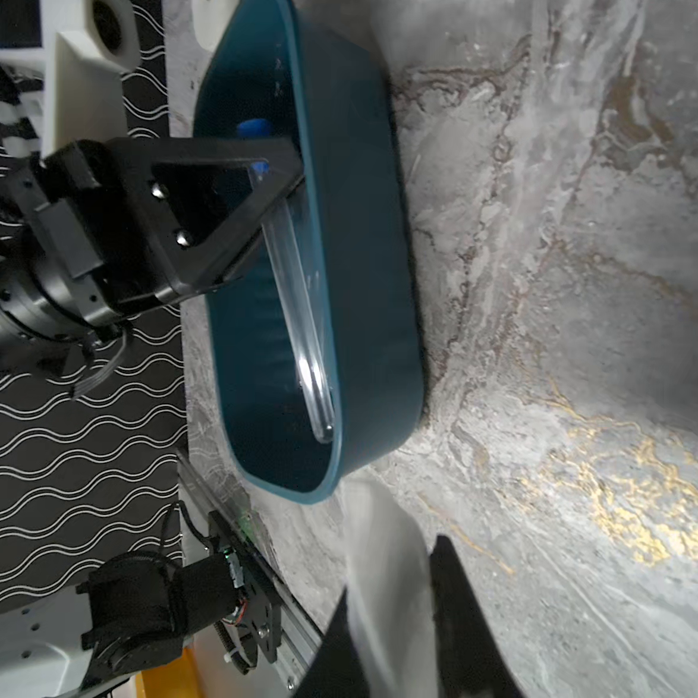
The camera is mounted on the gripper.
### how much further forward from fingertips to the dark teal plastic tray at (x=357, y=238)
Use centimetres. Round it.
12

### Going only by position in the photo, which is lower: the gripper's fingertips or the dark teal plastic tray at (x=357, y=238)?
The gripper's fingertips.

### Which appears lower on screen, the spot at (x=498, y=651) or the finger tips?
The spot at (x=498, y=651).

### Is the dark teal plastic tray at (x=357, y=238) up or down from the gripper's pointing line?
up

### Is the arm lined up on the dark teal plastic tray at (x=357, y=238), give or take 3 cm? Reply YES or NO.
NO.

